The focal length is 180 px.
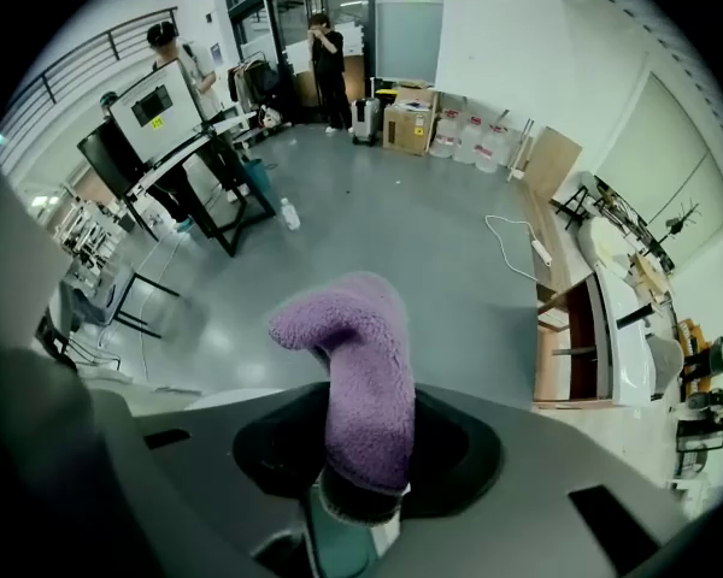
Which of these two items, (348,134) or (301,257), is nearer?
(301,257)

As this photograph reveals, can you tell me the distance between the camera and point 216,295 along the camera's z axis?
1.030m

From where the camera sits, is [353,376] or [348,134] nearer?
[353,376]

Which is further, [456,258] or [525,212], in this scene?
[525,212]

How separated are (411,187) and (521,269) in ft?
3.589

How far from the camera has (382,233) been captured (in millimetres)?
1181

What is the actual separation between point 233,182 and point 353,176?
1211mm

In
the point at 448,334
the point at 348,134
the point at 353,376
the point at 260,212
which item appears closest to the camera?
the point at 353,376

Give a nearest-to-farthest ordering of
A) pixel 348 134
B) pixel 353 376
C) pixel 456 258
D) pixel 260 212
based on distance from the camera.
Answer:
pixel 353 376 < pixel 456 258 < pixel 260 212 < pixel 348 134

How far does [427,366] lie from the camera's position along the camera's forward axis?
0.764 meters

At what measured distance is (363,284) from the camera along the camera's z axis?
4.10 inches

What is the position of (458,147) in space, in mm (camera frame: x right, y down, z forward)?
(1073, -1611, 1603)

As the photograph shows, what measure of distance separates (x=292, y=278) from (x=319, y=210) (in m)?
0.637

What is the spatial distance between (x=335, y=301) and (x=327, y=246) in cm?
112.4

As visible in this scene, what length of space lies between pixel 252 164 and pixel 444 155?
2.060 m

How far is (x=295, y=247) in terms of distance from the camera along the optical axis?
117.0 centimetres

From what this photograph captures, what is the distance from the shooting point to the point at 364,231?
1195mm

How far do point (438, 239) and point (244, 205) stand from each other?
1.683 meters

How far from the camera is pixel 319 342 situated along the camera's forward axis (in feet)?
0.283

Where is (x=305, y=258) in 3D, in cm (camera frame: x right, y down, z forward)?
(-35.4, -19.4, 111.9)

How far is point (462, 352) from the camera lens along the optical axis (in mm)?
779

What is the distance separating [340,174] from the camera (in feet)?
5.315

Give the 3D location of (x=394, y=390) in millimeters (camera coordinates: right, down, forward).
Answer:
(13, 41, 67)
